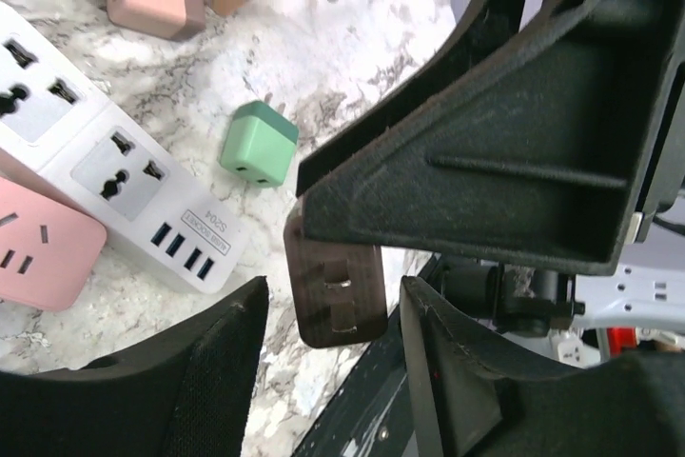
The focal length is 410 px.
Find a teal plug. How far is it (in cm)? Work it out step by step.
Location: (262, 135)
Edge pixels: (247, 180), (272, 109)
Apparent span = sqrt((272 - 247)**2 + (180 - 109)**2) = 75 px
Physical span ~ 5.0 cm
Depth = focal length * physical span / apparent span = 410 * 5.0 / 75 = 27.3 cm
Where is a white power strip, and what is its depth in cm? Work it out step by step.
Location: (34, 119)
Edge pixels: (44, 194), (121, 110)
Apparent span = sqrt((121 - 44)**2 + (194 - 110)**2) = 114 px
Physical span ~ 5.1 cm
Depth = focal length * physical span / apparent span = 410 * 5.1 / 114 = 18.3 cm
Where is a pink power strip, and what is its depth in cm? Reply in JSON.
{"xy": [23, 243], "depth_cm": 16.8}
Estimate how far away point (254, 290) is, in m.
0.128
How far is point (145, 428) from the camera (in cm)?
6.1
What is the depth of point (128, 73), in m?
0.230
